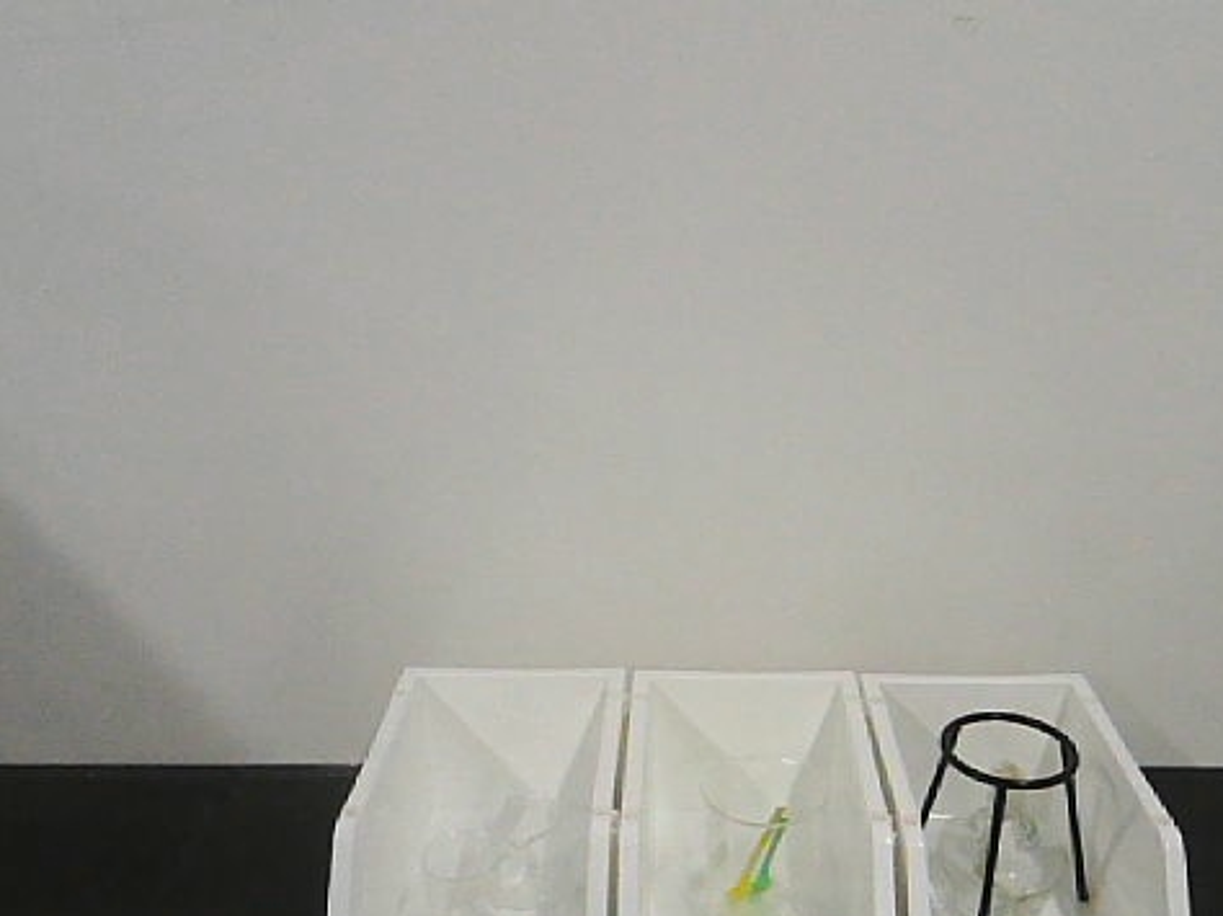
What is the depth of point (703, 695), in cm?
87.4
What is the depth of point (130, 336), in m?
0.851
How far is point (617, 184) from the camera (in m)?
0.804
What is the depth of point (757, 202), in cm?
80.8
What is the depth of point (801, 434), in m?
0.870
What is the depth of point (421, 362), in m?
0.849
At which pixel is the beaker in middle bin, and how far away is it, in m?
(749, 811), 0.894 m
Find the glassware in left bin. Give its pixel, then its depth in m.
(465, 883), 0.824 m
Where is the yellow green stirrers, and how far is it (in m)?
(757, 878), 0.807 m
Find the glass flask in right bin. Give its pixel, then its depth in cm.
(1023, 894), 81.3 cm
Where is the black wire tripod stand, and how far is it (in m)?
(1072, 744), 0.841 m
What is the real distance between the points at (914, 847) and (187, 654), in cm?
56.3
